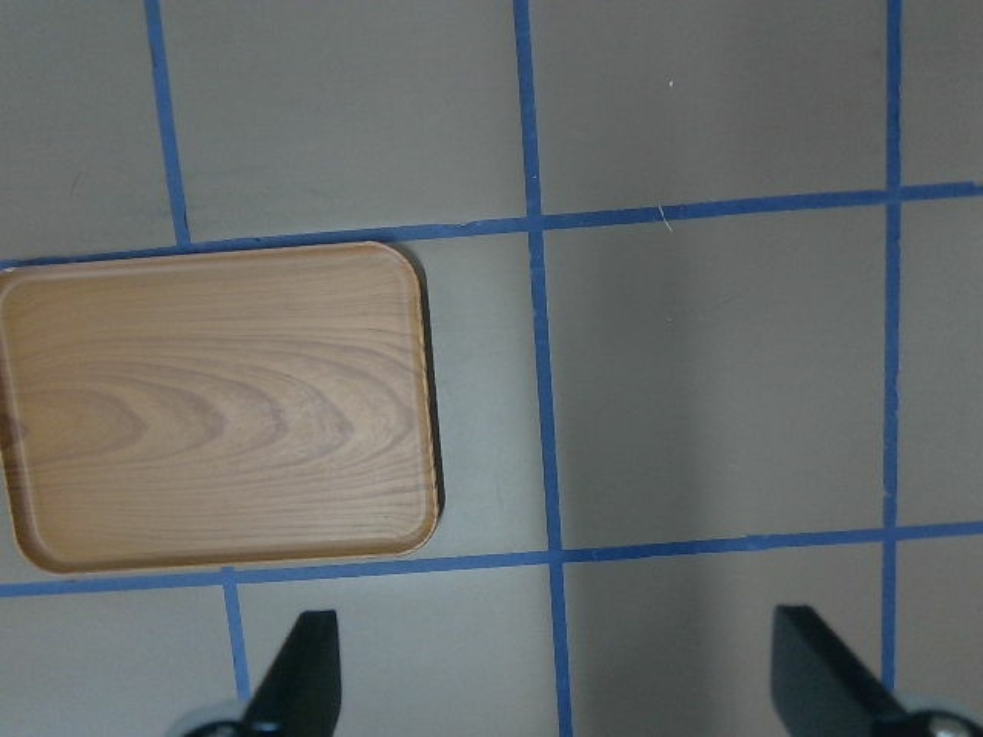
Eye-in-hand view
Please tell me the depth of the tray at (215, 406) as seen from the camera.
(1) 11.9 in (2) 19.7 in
(2)
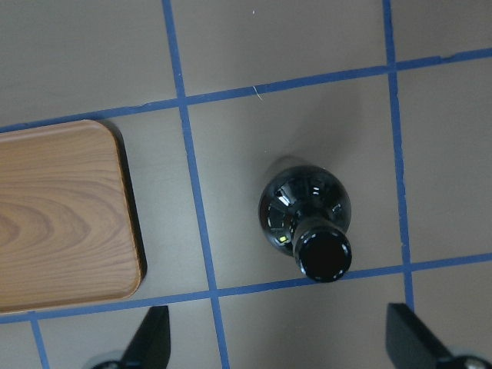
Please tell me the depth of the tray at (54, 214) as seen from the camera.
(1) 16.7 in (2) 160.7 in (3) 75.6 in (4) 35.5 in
(1)
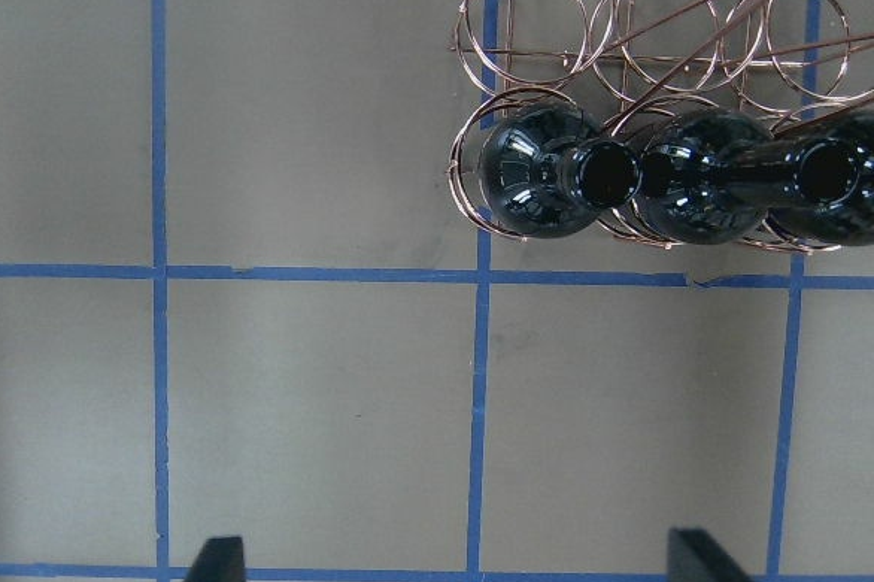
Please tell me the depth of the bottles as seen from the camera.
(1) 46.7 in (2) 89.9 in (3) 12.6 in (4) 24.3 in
(3)
